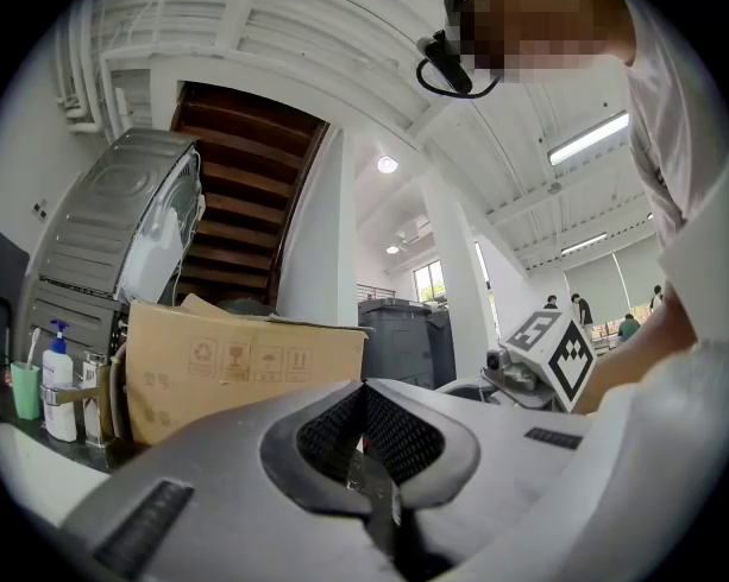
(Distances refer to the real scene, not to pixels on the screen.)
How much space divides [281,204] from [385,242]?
7.192 ft

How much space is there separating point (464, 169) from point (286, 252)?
2.41m

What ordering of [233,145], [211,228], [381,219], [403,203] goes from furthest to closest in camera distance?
1. [381,219]
2. [403,203]
3. [211,228]
4. [233,145]

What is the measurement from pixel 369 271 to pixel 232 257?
9.760 ft

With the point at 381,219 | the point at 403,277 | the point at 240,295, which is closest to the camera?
the point at 240,295

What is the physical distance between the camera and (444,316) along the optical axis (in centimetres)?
141.3

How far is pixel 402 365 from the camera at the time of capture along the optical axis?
951 millimetres

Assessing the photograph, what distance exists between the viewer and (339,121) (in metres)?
1.11

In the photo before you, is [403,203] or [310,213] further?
[403,203]

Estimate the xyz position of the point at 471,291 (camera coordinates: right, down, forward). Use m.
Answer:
(0.708, 0.007, 1.089)

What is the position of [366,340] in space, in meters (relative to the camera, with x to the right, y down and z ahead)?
(0.014, 0.285, 1.012)

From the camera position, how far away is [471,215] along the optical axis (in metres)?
2.17

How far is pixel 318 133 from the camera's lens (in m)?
1.26

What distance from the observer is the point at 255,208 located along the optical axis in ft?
5.17

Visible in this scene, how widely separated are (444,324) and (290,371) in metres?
1.33

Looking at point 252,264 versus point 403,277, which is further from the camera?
point 403,277

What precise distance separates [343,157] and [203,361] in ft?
4.39

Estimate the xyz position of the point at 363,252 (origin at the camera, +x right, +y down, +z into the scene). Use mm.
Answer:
(-28, -917, 4176)

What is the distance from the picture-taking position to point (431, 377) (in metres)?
1.05

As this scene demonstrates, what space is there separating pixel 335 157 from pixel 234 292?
7.133 feet

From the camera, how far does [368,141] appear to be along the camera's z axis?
51.25 inches

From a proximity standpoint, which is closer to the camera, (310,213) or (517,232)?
(310,213)

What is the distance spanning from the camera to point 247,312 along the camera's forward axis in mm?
1103
